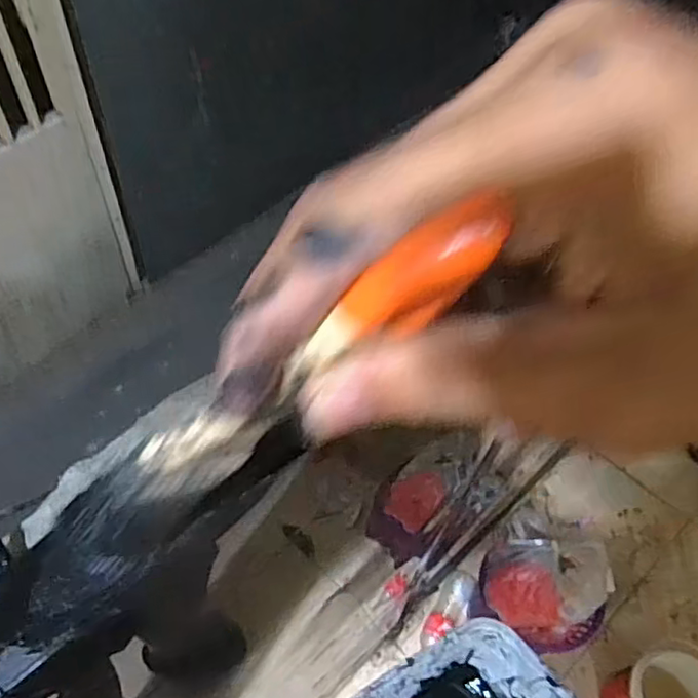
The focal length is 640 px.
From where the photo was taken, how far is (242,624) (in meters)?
1.07

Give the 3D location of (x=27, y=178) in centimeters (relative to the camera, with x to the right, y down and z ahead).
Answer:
(-79.2, -40.3, 159.6)

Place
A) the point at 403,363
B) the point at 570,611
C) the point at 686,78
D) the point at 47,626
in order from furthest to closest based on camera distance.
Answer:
the point at 570,611
the point at 47,626
the point at 403,363
the point at 686,78

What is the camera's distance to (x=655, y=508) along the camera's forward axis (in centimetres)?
166.2

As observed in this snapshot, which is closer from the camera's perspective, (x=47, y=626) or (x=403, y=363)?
(x=403, y=363)

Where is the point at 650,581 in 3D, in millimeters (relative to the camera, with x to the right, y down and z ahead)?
(755, 598, 1611)

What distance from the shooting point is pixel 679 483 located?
64.34 inches

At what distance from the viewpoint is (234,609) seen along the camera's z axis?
1.07 meters

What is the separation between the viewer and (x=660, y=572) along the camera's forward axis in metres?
1.60

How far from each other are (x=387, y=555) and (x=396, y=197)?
112.2cm

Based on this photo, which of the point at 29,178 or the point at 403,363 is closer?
the point at 403,363

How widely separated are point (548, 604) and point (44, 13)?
5.216ft

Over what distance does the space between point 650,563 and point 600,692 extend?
374 mm

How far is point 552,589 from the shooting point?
4.020ft

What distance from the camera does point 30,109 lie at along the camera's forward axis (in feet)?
4.98

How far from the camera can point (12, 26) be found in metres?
1.40

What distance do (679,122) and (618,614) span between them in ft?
5.98

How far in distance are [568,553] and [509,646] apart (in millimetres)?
1019

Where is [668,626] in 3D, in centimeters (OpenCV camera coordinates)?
(75.8, 67.1, 150.9)

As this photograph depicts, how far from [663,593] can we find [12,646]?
172.1cm

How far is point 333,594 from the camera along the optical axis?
1.12 metres

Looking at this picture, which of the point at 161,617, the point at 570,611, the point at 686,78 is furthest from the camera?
the point at 570,611
